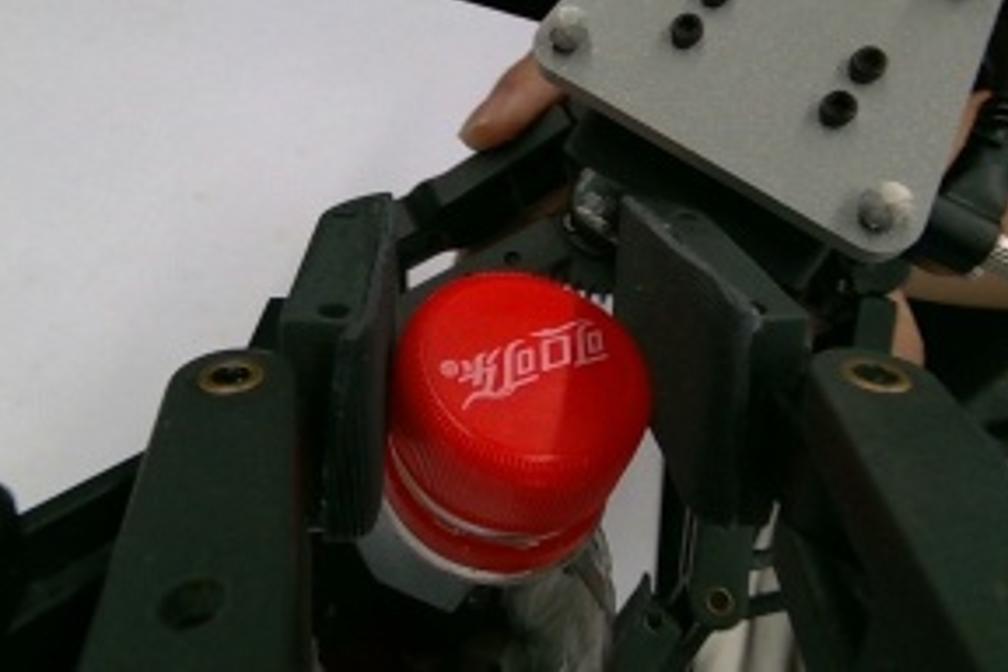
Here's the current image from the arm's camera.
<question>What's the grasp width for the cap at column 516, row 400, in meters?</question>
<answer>Approx. 0.029 meters.</answer>
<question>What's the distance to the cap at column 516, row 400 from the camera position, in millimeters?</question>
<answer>Approx. 88 millimeters.</answer>
